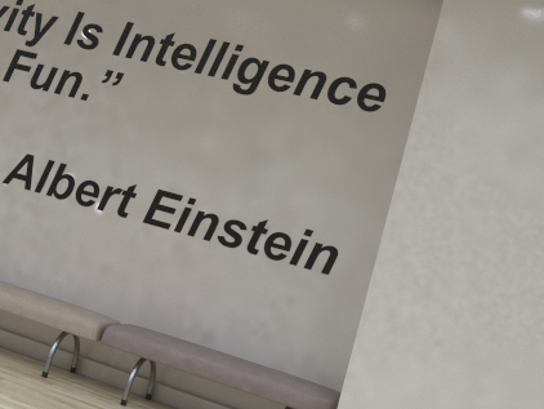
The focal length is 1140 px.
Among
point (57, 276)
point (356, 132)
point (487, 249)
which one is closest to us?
point (487, 249)

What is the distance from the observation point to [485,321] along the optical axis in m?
7.50

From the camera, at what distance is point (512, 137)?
7525 mm

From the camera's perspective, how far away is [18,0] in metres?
9.58

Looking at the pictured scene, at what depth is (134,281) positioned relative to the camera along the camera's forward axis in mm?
9116

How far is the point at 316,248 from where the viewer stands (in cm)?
871

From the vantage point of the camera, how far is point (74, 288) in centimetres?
926

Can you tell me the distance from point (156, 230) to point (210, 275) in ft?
1.91

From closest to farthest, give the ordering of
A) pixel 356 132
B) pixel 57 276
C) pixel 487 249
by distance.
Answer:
pixel 487 249
pixel 356 132
pixel 57 276

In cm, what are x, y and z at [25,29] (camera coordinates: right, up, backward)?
(-210, 149, -954)

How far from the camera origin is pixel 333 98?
8748 millimetres

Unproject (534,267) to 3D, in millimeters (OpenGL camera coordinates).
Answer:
(1638, -395, -7436)

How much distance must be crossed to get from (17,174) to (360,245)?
2.97 metres

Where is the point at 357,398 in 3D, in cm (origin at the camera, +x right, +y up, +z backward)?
(56, -128, -770)

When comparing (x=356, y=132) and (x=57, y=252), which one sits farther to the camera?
(x=57, y=252)

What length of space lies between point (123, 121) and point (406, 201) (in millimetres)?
2680

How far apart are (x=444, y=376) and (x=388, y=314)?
52 cm

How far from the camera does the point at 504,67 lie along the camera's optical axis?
7.57 m

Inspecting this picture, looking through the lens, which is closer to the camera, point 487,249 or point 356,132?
point 487,249

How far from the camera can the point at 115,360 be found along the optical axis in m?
9.12

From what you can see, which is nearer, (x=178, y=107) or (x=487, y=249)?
(x=487, y=249)

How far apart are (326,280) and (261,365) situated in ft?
2.66

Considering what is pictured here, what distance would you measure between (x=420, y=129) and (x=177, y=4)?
2.54 m
